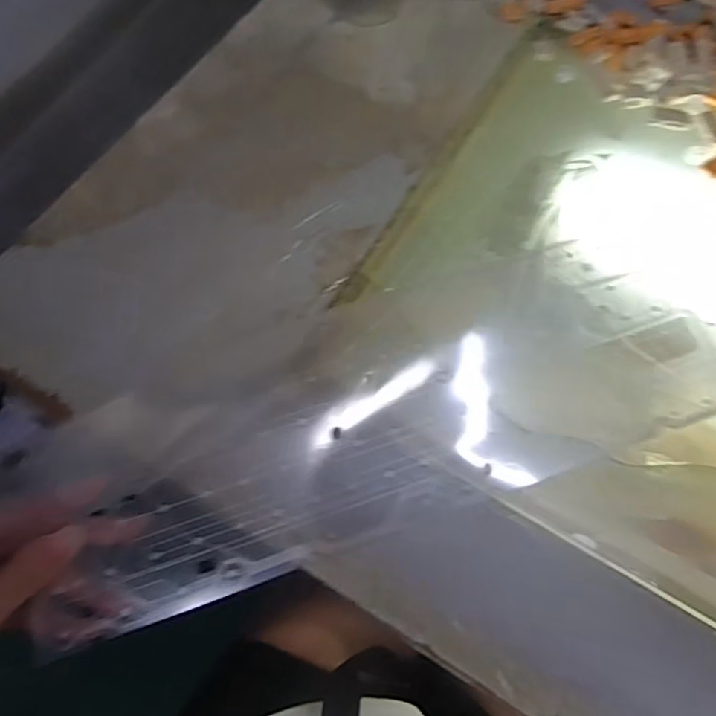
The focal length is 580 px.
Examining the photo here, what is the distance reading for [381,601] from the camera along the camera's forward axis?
0.874ft

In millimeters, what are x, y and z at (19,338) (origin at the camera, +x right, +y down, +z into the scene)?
(-184, -10, 325)

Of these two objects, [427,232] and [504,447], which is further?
[427,232]

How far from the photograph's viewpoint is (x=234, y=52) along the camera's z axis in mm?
389

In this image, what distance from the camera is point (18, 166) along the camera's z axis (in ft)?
1.055

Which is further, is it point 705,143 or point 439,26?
point 439,26

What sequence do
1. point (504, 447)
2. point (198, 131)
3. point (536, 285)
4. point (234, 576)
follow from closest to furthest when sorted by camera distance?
point (234, 576)
point (504, 447)
point (536, 285)
point (198, 131)

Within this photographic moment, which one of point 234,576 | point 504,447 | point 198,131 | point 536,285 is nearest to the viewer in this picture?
point 234,576

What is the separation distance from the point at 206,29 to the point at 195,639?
0.447 m

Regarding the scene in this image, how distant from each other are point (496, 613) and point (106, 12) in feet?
1.198

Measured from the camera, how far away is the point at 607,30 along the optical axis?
374 mm

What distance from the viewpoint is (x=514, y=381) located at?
299 mm

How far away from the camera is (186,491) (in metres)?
0.269

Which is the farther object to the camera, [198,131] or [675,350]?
[198,131]

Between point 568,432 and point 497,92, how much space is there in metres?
0.221

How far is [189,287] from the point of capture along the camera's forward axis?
0.333 m

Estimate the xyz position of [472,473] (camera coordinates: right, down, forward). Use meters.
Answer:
(0.057, 0.057, 0.284)

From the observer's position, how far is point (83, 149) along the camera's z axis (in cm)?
35.3

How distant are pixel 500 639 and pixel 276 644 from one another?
0.274m

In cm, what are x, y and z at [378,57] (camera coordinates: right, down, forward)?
(1.4, -19.5, 38.7)

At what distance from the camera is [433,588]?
0.268m

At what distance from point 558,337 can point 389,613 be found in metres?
0.165

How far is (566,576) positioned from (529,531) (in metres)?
0.026
